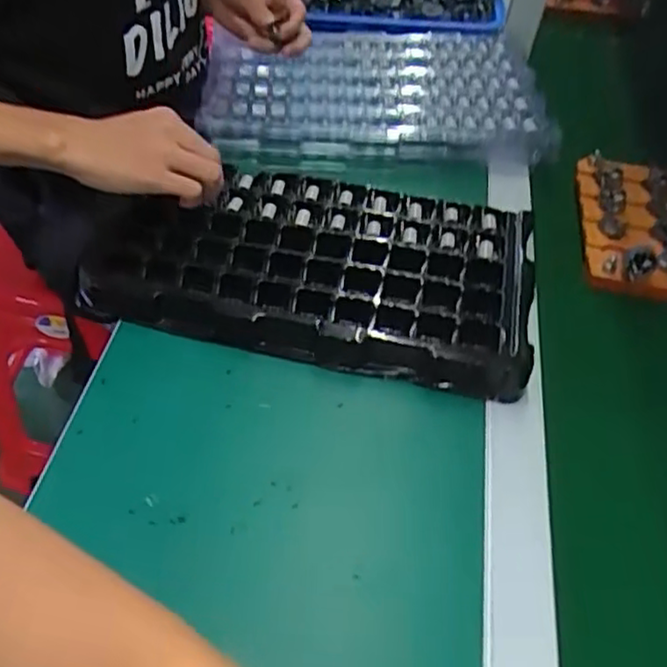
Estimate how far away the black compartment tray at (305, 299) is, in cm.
60.5
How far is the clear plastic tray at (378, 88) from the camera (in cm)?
76.9
